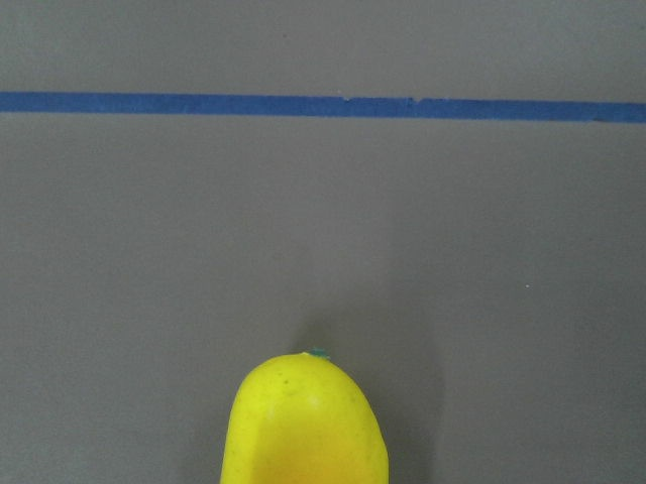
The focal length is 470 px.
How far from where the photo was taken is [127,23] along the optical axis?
8.75 inches

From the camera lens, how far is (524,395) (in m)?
0.216

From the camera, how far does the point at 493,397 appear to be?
21.6 cm

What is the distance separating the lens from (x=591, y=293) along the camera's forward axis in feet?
0.717

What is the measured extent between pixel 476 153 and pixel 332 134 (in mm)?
69

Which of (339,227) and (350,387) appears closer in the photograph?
(350,387)

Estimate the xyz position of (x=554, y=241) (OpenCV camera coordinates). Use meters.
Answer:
(0.109, -0.001, 0.220)

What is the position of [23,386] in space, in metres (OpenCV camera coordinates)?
(-0.138, 0.066, 0.215)

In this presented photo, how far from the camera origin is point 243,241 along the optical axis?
0.219 metres

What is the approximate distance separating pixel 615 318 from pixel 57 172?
0.884 feet

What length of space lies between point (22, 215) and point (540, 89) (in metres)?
0.251

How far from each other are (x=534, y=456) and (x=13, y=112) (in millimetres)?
290

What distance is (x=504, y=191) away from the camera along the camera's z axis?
22.1 centimetres

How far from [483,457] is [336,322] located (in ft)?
0.299

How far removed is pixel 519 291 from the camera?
0.219 m

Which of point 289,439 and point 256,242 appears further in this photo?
point 256,242

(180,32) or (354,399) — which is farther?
(180,32)

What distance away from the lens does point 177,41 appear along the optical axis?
0.729ft

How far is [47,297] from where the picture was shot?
0.217 metres

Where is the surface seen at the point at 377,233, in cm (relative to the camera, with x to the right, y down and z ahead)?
(2.5, -0.5, 22.0)

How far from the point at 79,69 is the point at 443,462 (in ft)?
0.820
